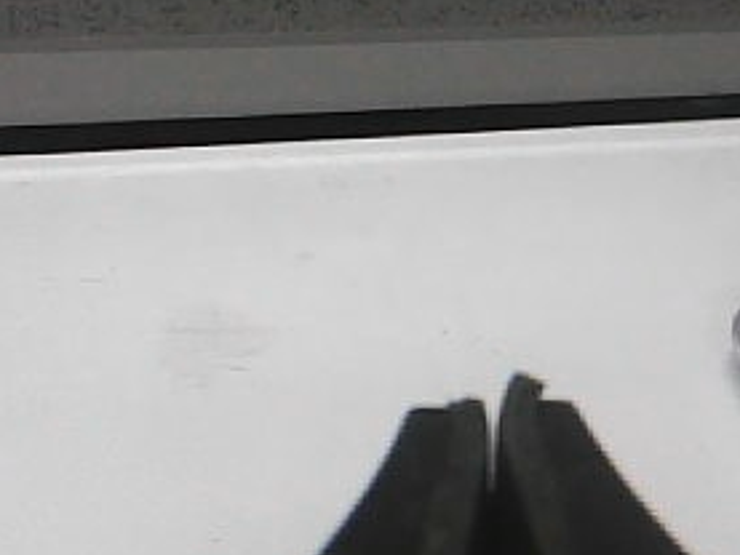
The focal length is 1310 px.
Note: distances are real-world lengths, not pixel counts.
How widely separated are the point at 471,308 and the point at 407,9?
0.443ft

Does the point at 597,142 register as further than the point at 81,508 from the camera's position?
Yes

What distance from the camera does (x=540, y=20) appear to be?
0.558 m

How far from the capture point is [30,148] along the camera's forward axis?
591 mm

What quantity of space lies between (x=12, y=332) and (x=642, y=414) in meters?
0.229

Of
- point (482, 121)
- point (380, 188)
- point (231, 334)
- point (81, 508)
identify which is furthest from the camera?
point (482, 121)

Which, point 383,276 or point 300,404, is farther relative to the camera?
point 383,276

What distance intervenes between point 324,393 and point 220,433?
0.128 feet

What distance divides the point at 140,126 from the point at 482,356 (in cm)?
20.3

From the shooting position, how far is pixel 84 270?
20.49 inches

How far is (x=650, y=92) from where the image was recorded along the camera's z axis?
61.2 cm

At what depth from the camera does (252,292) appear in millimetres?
512

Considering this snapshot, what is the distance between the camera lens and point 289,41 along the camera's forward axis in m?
0.568

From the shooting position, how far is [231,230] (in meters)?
0.542

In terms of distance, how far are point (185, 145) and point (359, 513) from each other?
0.512m

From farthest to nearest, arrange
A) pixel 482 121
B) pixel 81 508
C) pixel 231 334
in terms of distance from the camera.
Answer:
pixel 482 121 → pixel 231 334 → pixel 81 508

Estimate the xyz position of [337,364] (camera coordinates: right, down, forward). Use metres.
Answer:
(-0.011, 0.031, 0.481)

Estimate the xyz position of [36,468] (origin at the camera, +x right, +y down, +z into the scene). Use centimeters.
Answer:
(-10.7, 6.1, 44.1)

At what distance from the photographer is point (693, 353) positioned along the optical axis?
1.595ft

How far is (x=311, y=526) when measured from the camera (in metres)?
0.421

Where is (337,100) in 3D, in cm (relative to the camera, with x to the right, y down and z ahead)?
(-1.5, -8.1, 59.3)

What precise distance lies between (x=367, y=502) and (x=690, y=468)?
1.174ft
